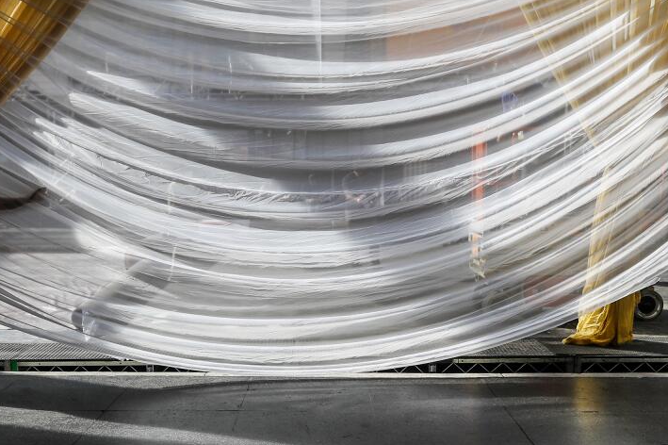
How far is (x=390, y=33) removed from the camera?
12.2ft

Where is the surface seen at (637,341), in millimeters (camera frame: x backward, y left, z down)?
(-5569, -2006, 793)

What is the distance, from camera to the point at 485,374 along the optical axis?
5.00 metres

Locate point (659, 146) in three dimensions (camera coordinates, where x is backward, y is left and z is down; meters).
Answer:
(-3.63, -1.38, -0.32)

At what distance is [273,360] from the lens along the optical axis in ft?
12.7

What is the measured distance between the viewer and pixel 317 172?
369 cm

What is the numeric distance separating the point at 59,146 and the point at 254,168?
0.86 meters

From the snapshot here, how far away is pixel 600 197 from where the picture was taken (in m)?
3.68

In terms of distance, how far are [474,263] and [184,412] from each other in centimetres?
166

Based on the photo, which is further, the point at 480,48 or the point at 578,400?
the point at 578,400

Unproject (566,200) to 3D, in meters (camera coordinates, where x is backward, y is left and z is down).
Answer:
(-3.71, -1.02, -0.09)

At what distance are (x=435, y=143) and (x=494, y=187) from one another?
32 centimetres

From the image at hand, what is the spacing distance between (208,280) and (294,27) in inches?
46.1

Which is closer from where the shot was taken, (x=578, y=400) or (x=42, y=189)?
(x=42, y=189)

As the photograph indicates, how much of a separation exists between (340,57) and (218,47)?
538 millimetres

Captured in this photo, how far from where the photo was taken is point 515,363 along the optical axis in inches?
200

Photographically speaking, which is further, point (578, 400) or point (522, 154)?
point (578, 400)

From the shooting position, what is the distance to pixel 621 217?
3688mm

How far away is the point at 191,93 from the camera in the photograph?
3.68 m

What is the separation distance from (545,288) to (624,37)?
3.68 feet

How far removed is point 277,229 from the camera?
3.72 m
